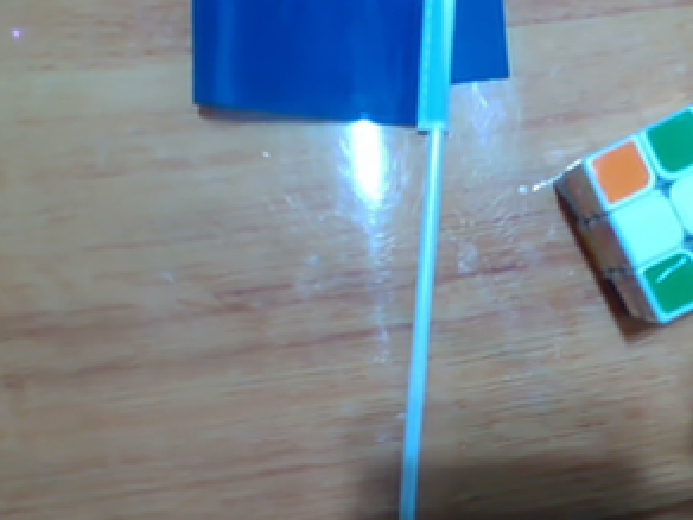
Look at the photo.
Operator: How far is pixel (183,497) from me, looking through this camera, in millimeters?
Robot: 379 mm
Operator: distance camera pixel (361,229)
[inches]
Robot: 14.9 in
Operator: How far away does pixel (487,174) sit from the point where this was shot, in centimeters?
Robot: 37.6 cm
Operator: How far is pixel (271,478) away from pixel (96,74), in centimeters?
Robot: 15.4 cm
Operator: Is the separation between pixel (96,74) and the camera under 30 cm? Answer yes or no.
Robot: No
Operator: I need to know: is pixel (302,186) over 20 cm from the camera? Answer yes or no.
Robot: Yes
